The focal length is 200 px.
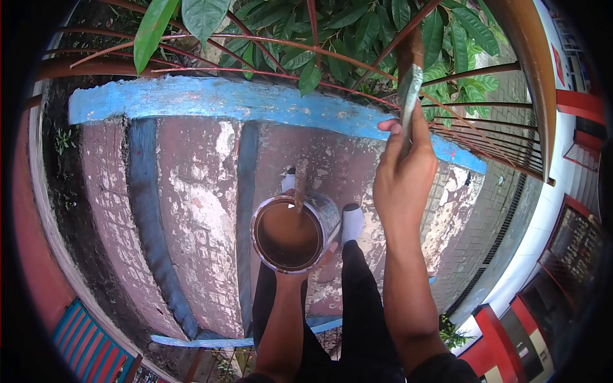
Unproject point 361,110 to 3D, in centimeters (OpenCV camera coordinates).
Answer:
(18.1, -30.5, 69.4)

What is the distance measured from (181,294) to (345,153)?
1133mm

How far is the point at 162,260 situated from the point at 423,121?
102.4cm

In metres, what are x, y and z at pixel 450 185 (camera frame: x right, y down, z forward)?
(1.117, -0.035, 1.323)

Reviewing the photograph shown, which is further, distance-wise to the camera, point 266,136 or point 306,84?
point 266,136

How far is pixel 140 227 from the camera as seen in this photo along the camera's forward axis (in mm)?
505

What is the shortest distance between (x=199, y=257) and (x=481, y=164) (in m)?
2.260

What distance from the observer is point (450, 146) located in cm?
101.0

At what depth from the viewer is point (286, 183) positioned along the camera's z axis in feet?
2.519

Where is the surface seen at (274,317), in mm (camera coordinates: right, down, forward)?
(-75, 247, 319)

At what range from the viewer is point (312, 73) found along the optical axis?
0.375 metres

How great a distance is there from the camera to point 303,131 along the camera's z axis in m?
0.745

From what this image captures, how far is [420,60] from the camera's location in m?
0.168

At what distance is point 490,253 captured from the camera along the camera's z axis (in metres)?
2.028

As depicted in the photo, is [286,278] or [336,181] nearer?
[286,278]

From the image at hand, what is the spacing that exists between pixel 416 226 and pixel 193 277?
990 millimetres

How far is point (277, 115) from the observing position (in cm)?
59.3

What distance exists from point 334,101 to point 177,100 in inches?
20.74

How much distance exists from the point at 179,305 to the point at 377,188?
1.186m

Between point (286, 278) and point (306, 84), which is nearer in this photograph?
point (286, 278)

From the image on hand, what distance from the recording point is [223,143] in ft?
1.830

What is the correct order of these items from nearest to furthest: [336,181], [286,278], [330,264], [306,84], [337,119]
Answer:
1. [286,278]
2. [306,84]
3. [337,119]
4. [336,181]
5. [330,264]

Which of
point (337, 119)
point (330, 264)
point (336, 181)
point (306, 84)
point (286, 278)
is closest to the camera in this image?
point (286, 278)
